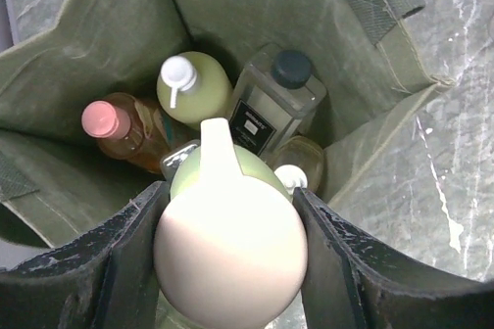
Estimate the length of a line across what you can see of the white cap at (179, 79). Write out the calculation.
True size ≈ 3.0 cm
Edges: (166, 84), (197, 75)
Size in the image = √((197 - 166)² + (84 - 75)²) = 32 px
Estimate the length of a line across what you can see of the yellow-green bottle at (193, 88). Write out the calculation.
True size ≈ 7.4 cm
Edges: (161, 105), (225, 73)
Size in the image = √((225 - 161)² + (105 - 73)²) = 72 px
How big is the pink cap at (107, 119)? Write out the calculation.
True size ≈ 3.9 cm
Edges: (81, 119), (129, 119)
Size in the image = 129 - 81 = 48 px
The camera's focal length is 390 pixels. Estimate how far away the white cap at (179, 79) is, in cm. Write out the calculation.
Distance from the camera = focal length · true size / size in the image = 390 · 3.0 / 32 = 36.6 cm
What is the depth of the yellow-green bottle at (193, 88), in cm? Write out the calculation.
Distance from the camera = focal length · true size / size in the image = 390 · 7.4 / 72 = 40.1 cm
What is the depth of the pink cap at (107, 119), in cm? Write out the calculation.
Distance from the camera = focal length · true size / size in the image = 390 · 3.9 / 48 = 31.7 cm
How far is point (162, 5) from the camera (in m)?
0.337
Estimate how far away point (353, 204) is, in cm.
48.4
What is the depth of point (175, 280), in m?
0.114
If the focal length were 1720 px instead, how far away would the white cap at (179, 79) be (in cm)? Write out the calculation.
Distance from the camera = focal length · true size / size in the image = 1720 · 3.0 / 32 = 161.2 cm
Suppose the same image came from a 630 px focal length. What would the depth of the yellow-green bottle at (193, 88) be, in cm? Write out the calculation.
Distance from the camera = focal length · true size / size in the image = 630 · 7.4 / 72 = 64.8 cm
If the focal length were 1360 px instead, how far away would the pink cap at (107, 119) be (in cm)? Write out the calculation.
Distance from the camera = focal length · true size / size in the image = 1360 · 3.9 / 48 = 110.5 cm
